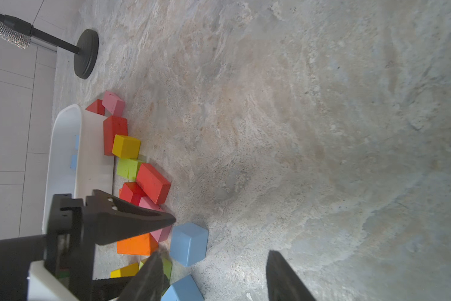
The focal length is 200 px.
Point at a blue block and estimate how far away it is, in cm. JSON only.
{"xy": [188, 250], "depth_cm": 21.5}
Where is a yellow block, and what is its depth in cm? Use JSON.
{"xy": [125, 144], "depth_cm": 32.0}
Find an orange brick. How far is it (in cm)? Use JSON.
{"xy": [137, 245], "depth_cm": 29.2}
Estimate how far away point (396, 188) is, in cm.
13.9
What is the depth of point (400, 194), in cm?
13.7
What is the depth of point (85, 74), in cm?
50.6
